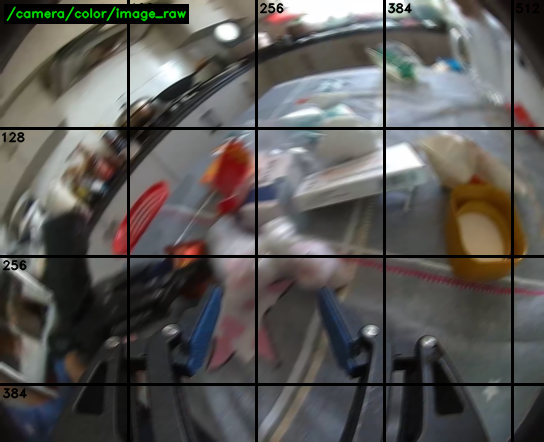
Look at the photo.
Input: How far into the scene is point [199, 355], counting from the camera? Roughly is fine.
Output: It's roughly 3 inches from the lens.
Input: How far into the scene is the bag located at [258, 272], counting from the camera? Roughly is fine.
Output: It's about 6 inches away.
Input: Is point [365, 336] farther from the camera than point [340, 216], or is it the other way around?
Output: Probably point [340, 216].
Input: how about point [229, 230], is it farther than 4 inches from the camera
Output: yes
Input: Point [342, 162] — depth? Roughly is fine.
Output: Approximately 7 inches.
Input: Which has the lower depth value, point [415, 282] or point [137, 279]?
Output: Point [415, 282] is closest.
